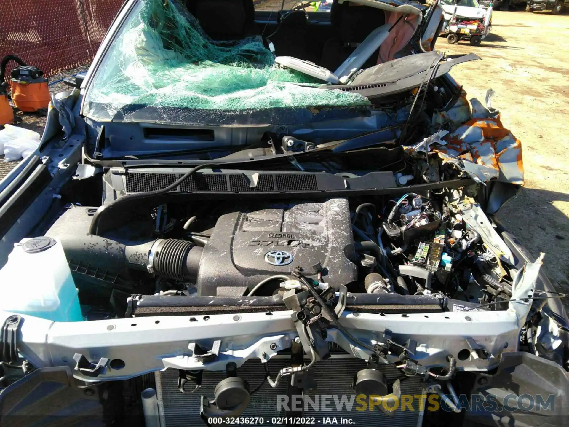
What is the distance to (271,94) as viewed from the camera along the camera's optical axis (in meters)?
2.76

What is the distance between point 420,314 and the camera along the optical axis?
5.24ft

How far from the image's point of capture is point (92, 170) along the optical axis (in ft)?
7.99

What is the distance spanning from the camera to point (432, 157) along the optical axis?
262 centimetres

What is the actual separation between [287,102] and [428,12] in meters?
1.68

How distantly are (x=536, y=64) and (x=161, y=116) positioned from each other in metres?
11.7

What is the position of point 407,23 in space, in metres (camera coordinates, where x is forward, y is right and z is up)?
(3.52, 1.06, 1.63)

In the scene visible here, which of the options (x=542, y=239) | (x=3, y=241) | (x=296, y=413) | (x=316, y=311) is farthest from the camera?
(x=542, y=239)

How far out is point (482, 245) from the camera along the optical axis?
224 centimetres

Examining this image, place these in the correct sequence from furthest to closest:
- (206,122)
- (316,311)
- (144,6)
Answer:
(144,6) > (206,122) > (316,311)

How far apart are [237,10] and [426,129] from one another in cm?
210

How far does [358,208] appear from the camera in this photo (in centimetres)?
239

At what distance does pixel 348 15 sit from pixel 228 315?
337cm

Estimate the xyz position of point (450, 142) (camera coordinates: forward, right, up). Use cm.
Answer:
(276, 111, 48)

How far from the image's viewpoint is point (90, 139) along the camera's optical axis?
2695 mm

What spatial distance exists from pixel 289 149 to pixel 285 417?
4.89 feet

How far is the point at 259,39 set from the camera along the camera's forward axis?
152 inches

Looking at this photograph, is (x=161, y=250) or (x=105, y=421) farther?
(x=161, y=250)

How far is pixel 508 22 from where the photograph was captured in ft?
57.6

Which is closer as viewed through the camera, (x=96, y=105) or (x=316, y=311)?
(x=316, y=311)

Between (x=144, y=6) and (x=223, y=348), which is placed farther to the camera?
(x=144, y=6)

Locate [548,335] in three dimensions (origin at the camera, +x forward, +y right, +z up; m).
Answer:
(1.81, 1.16, -0.54)

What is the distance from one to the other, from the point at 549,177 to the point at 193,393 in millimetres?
5118
